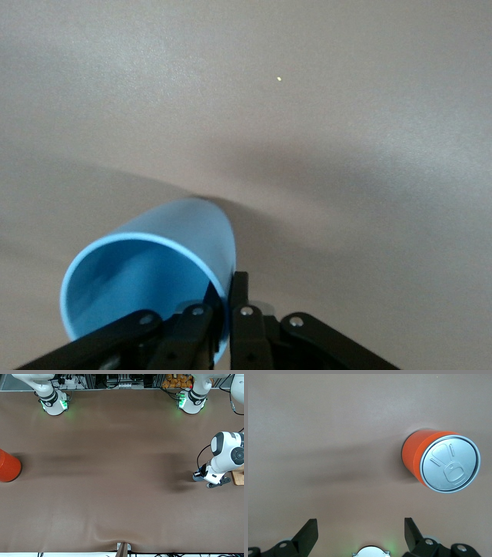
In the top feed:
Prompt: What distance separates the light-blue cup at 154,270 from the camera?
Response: roughly 7.7in

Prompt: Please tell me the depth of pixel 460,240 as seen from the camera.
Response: roughly 9.6in

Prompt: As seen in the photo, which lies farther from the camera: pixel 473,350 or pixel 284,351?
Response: pixel 473,350

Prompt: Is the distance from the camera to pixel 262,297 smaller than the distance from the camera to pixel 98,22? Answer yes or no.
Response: no

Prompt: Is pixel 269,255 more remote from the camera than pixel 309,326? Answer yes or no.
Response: yes

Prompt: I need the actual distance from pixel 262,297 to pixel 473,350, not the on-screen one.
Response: roughly 7.9in

